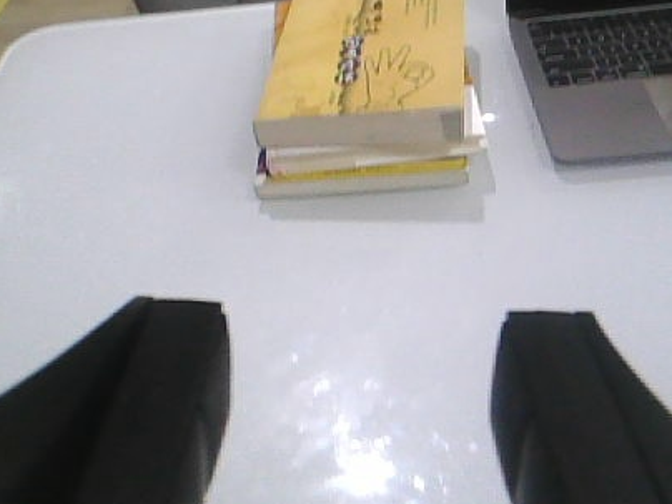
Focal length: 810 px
How distant is the surface at [222, 268] from the surface at [237, 338]? In centimeters, please. Roughly is fine. Say it as you would aloud.

six centimetres

How distant is the surface at [491, 499] from the surface at [393, 361]? In centimeters, please. Roughly is fine. Say it as you would aloud.

ten centimetres

How distant is the surface at [235, 120] from the surface at [559, 348]? In centimeters, please. Roughly is fine. Say it as you would aloud.

fifty-nine centimetres

Now determine: the surface at [235, 120] or the surface at [393, 361], which is farther from the camera?

the surface at [235, 120]

What's the camera's distance to the surface at [238, 431]? In centimeters, please. Roughly is fine. Say it as you would aloud.

forty-six centimetres

